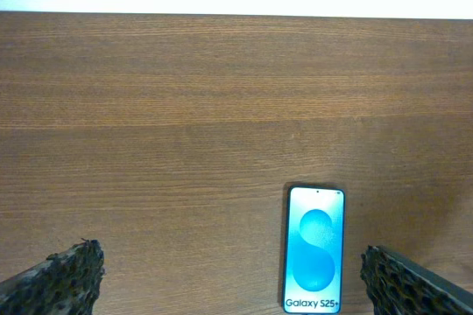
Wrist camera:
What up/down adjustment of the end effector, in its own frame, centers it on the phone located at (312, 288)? 23.4 centimeters down
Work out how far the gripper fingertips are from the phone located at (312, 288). 30.9 centimeters
